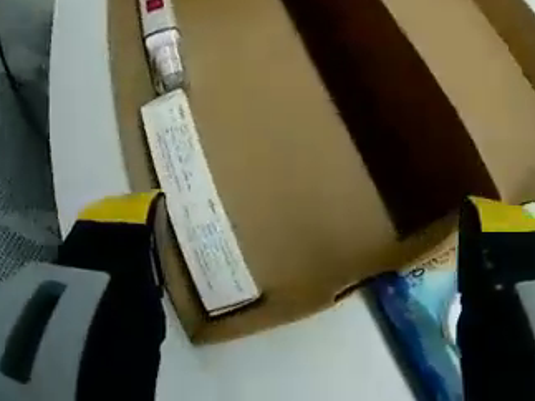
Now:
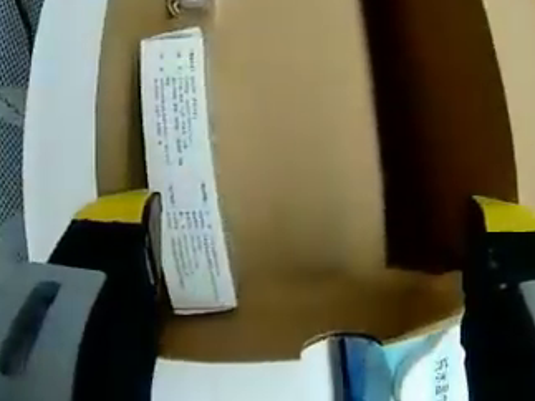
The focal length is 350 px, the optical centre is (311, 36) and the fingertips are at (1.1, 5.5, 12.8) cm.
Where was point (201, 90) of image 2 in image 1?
[192, 131]
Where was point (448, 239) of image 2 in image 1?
[437, 193]
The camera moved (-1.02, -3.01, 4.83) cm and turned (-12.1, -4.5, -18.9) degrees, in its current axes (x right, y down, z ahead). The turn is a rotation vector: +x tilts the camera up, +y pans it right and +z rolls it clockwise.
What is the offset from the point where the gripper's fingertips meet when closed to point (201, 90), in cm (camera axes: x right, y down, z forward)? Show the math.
In image 1: (192, 131)
Lens distortion: small
Corrected for the turn = (192, 131) rotated by (12.1, 4.5, 18.9) degrees = (213, 18)
Shift in y = 18 - 90 = -72 px
Pixels from centre = 18 - 36 = -18 px
Depth = (focal length * move down - pixels from centre * move ahead) / shift = (350 * (-3.01) - (-18) * 4.83) / (-72) = (-1053.5 - (-86.94)) / (-72) = -966.56 / (-72) = 13.4 cm
Right of the camera ≈ -4.4 cm
Down from the camera ≈ 2.2 cm
From the fingertips = (right, down, depth) - fingertips = (-4.4, 2.2, 13.4) - (1.1, 5.5, 12.8) = (-5.5, -3.3, 0.6) cm
Between the fingers? no
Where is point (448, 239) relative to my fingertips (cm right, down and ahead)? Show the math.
In image 1: (437, 193)
Lens distortion: too large to triangulate
Depth by eye ≈ 14.9 cm
Right of the camera ≈ 7.0 cm
Down from the camera ≈ 10.5 cm
From the fingertips = (right, down, depth) - fingertips = (7.0, 10.5, 14.9) - (1.1, 5.5, 12.8) = (5.9, 5.0, 2.1) cm
Between the fingers? no
